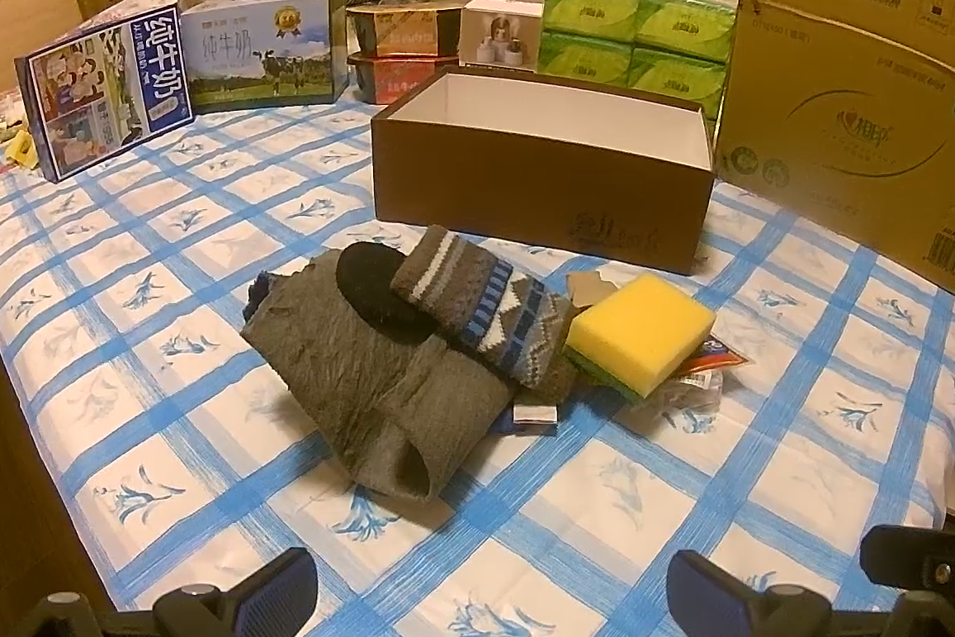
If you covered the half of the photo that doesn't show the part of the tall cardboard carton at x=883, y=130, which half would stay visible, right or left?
Right.
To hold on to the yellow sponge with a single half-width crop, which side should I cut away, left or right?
Left.
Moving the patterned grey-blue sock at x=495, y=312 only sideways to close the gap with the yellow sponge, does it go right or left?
Right.
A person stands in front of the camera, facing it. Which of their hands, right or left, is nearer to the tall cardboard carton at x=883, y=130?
Left.
